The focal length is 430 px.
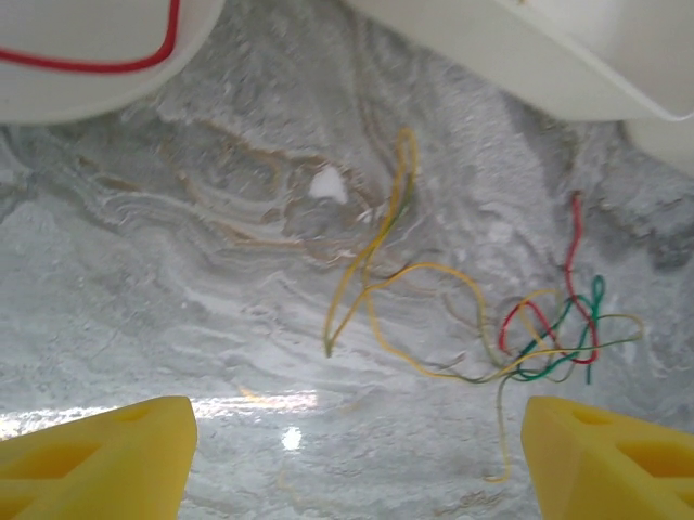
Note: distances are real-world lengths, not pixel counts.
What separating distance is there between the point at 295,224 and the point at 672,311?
0.44 metres

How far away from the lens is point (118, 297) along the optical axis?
0.17 m

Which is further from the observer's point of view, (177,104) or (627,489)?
(177,104)

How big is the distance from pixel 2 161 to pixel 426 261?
0.20 metres

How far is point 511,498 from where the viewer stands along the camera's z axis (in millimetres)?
348

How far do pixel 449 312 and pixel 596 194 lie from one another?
6.64 inches

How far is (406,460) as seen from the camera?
277 millimetres

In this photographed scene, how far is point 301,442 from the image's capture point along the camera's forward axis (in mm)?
233

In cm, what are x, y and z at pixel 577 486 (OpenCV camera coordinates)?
(3.9, 3.9, 7.3)

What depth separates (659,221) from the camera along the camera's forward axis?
0.40 meters

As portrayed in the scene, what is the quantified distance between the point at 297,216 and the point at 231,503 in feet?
0.50

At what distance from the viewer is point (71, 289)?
0.17m

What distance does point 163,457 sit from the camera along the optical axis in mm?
81

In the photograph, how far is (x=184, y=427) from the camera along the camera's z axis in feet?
0.30

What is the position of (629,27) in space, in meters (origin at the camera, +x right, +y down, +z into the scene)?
(0.188, -0.158, 0.285)

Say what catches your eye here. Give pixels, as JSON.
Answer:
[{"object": "yellow cable", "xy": [370, 286]}]

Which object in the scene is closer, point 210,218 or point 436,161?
point 210,218

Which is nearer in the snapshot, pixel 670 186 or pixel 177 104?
pixel 177 104
